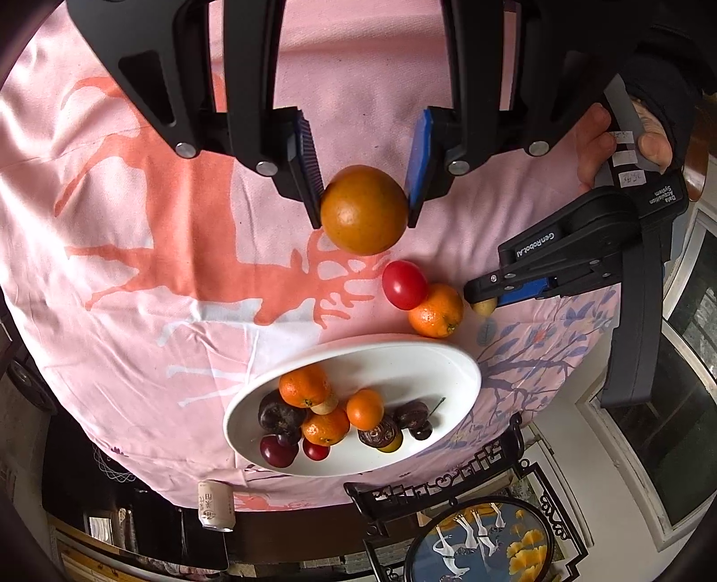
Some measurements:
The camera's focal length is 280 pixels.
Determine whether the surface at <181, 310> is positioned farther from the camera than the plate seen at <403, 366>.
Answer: no
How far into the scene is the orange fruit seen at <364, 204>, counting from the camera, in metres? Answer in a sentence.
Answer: The camera sees the orange fruit seen at <364, 204> at a depth of 0.099 m.
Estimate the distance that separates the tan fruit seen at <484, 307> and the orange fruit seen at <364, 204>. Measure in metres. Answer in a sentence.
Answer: From the tan fruit seen at <484, 307> to the orange fruit seen at <364, 204> it is 0.151 m.
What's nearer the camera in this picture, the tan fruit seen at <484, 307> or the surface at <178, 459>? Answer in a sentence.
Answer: When the tan fruit seen at <484, 307> and the surface at <178, 459> are compared by distance to the camera, the closer is the tan fruit seen at <484, 307>.
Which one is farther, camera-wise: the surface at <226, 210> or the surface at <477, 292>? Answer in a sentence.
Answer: In this photo, of the surface at <226, 210> and the surface at <477, 292>, the more distant one is the surface at <477, 292>.
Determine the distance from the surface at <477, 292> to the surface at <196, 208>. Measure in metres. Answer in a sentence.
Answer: distance from the surface at <477, 292> to the surface at <196, 208> is roughly 0.195 m
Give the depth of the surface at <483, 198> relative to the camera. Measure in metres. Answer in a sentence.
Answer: Along the camera's viewing axis, the surface at <483, 198> is 0.174 m out.
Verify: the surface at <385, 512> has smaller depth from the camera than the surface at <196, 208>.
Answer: no
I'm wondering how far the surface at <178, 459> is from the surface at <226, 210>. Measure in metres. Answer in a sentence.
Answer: The estimated distance from the surface at <178, 459> to the surface at <226, 210> is 0.347 m.
